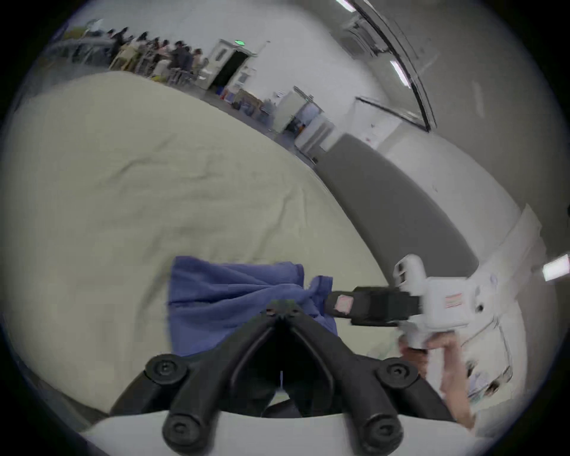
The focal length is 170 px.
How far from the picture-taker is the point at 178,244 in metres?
0.218

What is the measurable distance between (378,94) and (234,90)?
6881 mm

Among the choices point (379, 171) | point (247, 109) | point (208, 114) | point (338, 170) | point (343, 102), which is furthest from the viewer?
point (343, 102)

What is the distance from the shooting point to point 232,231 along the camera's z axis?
31.5 cm

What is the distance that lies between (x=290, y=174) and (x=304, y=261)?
59.1 centimetres

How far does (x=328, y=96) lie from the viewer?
5.823 metres

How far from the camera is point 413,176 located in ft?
18.841

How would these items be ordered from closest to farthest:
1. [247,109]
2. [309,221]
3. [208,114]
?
1. [309,221]
2. [208,114]
3. [247,109]

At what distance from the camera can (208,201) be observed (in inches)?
12.66

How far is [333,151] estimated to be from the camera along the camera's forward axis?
142.4 cm

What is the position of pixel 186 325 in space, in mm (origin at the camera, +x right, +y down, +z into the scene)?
(-115, 113, 154)

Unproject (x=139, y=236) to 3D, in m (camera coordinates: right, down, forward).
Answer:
(-0.201, 0.010, 0.177)

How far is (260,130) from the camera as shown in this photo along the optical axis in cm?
484.8

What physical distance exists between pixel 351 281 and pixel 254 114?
6.699 meters

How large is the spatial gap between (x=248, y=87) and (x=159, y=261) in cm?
739.4

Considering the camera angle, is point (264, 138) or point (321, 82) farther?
point (321, 82)

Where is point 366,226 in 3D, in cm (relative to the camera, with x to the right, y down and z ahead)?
(53.4, -1.8, 102.2)

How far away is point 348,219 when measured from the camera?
1.124 m

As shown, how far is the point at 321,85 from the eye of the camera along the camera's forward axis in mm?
5374

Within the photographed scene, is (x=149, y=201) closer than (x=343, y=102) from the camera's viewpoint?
Yes

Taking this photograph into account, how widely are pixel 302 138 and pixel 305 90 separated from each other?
7.250 feet

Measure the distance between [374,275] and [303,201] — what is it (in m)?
0.494

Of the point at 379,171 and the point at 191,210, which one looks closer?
the point at 191,210
